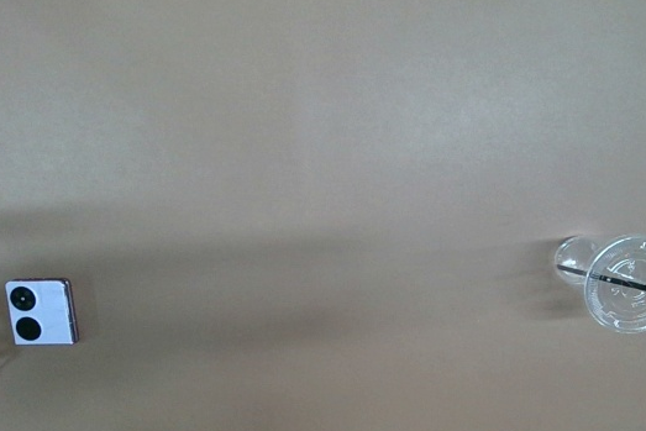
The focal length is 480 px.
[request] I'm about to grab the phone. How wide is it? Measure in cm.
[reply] 8 cm
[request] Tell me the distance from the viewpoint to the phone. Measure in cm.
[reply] 60 cm
